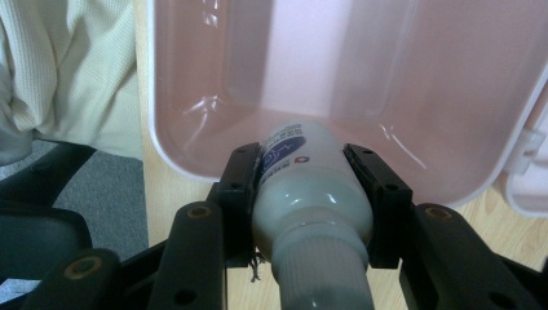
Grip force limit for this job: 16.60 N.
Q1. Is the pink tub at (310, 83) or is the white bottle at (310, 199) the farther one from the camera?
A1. The pink tub.

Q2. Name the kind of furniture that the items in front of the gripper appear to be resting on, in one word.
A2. Table

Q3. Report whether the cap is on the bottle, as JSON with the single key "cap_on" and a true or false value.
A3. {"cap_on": true}

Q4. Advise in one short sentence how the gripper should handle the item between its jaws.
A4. Hold the bottle firmly enough that it doesn't slip, but don't squeeze it hard.

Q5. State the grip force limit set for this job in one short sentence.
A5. The grip force limit is 16.60 N.

